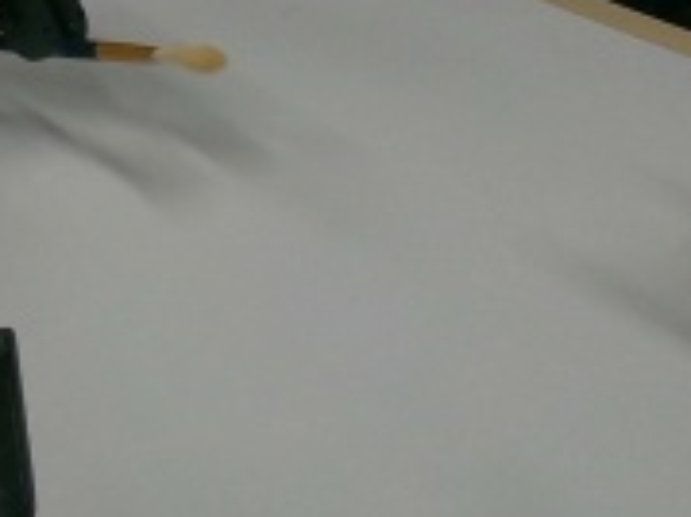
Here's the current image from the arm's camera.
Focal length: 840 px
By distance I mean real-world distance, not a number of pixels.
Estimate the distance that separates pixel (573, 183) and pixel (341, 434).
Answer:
Looks like 6.8 in.
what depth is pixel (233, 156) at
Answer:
Depth: 13.7 in.
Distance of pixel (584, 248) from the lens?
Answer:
That's 11.9 in.
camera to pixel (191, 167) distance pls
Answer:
Looks like 13.3 in.
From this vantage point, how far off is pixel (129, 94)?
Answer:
Around 15.4 in.
